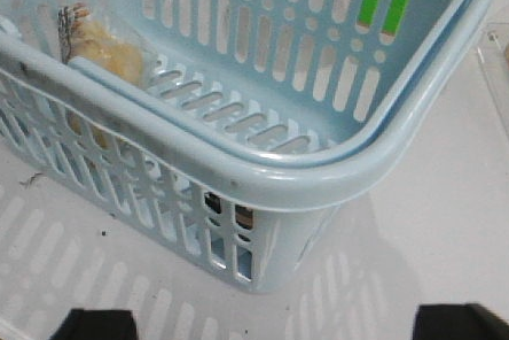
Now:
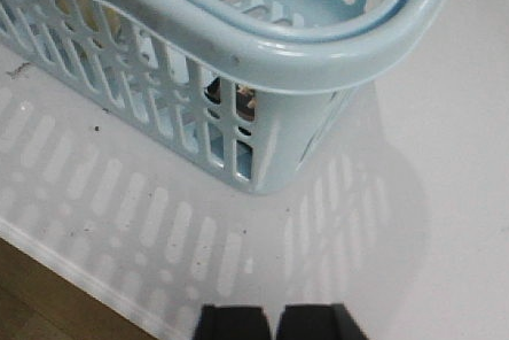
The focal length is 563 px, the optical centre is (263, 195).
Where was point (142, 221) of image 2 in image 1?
[146, 323]
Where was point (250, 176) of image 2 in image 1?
[250, 277]
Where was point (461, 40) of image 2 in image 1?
[446, 140]
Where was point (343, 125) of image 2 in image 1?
[338, 223]
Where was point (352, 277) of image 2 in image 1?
out of view
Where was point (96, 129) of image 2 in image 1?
[103, 233]
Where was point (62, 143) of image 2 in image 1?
[70, 248]
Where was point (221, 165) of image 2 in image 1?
[223, 267]
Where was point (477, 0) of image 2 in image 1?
[459, 102]
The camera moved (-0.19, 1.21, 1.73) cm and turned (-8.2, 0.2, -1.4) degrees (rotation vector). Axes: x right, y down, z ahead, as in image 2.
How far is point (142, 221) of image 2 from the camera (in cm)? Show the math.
Same point in image 1: (146, 323)
Lens distortion: small
Without the rotation = (146, 323) rotated by (8.2, -0.2, 1.4) degrees = (144, 238)
Shift in y = 238 − 221 = 17 px
Pixels from centre = 238 − 195 = 43 px
Depth = (focal length × move down − pixels from centre × move ahead) / shift = (563 × 1.21 − 43 × 1.73) / 17 = (681.23 − 74.39) / 17 = 606.84 / 17 = 35.7 cm
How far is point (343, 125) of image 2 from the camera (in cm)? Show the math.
Same point in image 1: (338, 223)
Lens distortion: small
Without the rotation = (338, 223) rotated by (8.2, -0.2, 1.4) degrees = (336, 144)
Shift in y = 144 − 125 = 19 px
Pixels from centre = 144 − 195 = -51 px
Depth = (focal length × move down − pixels from centre × move ahead) / shift = (563 × 1.21 − (-51) × 1.73) / 19 = (681.23 − (-88.23)) / 19 = 769.46 / 19 = 40.5 cm
